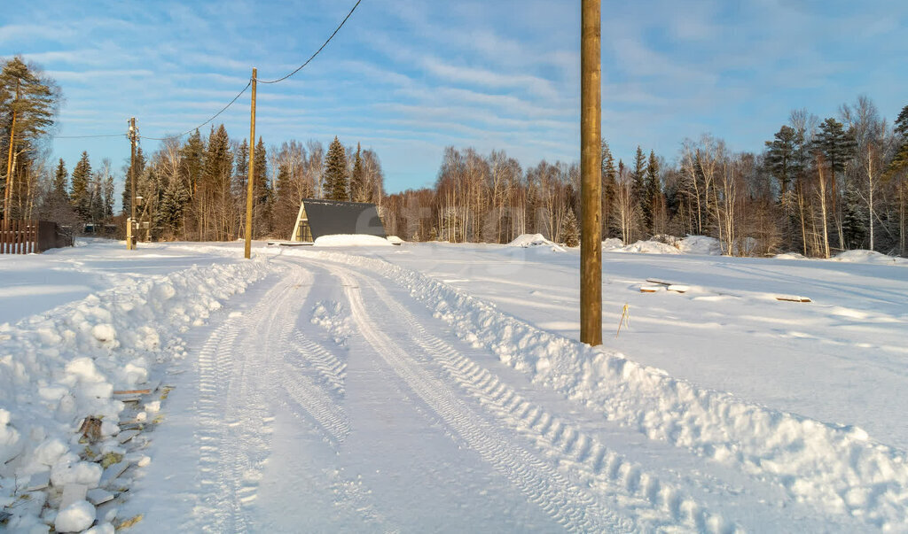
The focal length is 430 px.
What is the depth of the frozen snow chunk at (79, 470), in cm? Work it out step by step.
Edge pixels: (51, 469), (102, 471)
Actual size ≈ 33.5 cm
Apparent size = √((102 - 51)² + (471 - 469)²) = 51 px
Distance = focal length × actual size / apparent size = 430 × 33.5 / 51 = 282.5 cm
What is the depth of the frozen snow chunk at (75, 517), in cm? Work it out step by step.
Edge pixels: (54, 527), (96, 510)
Actual size ≈ 25.2 cm
Apparent size = √((96 - 54)² + (527 - 510)²) = 45 px
Distance = focal length × actual size / apparent size = 430 × 25.2 / 45 = 240.8 cm
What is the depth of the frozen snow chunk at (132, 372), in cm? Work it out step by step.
Edge pixels: (118, 372), (149, 372)
Actual size ≈ 34.0 cm
Apparent size = 149 - 118 = 31 px
Distance = focal length × actual size / apparent size = 430 × 34.0 / 31 = 471.6 cm
